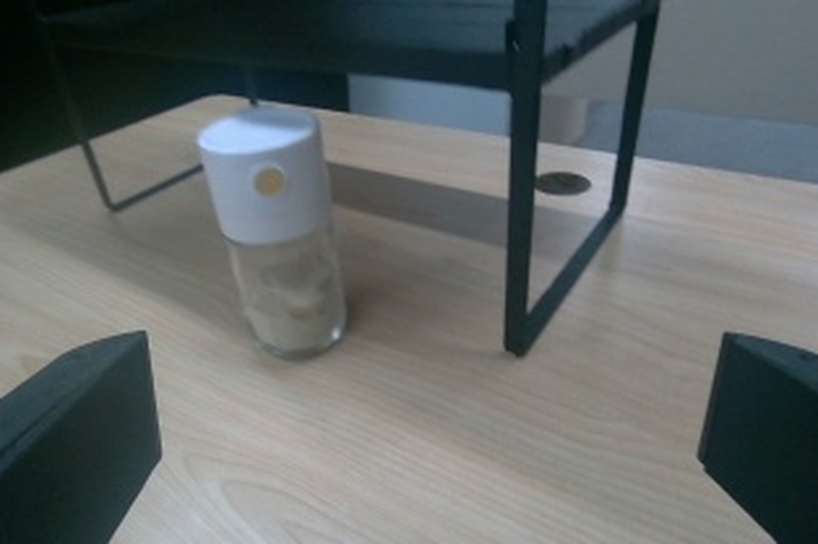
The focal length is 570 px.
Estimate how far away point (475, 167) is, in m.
0.671
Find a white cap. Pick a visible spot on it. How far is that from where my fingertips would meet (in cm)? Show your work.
Where the fingertips would meet: pixel (421, 355), depth ≈ 11.2 cm
White cap: pixel (277, 232), depth ≈ 34.2 cm
Forward = object depth - fingertip depth = 34.2 - 11.2 = 23.0 cm
Right of the fingertips ≈ -6.8 cm
Down from the fingertips ≈ -5.7 cm
Straight-line distance = √(forward² + right² + down²) = √(23.0² + (-6.8)² + (-5.7)²) = 24.7 cm
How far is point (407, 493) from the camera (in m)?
0.316
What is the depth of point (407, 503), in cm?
31.1
